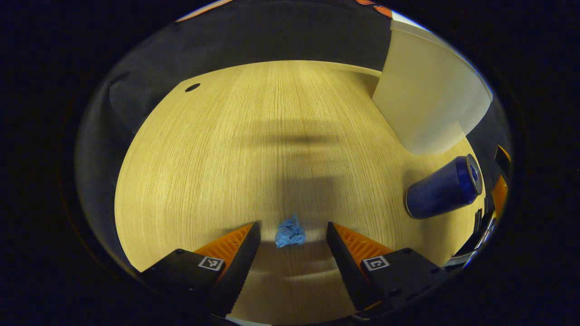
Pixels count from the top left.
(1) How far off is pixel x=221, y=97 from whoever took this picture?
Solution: ~25.6 cm
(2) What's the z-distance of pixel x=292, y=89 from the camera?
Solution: ~26.6 cm
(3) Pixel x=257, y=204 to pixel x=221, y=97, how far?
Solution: ~26.5 cm
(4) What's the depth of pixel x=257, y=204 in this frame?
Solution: ~15.8 cm
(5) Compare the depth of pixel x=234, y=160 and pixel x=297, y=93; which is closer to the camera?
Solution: Pixel x=234, y=160
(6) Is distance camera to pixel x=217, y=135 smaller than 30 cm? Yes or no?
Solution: Yes
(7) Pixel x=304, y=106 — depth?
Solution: ~23.6 cm
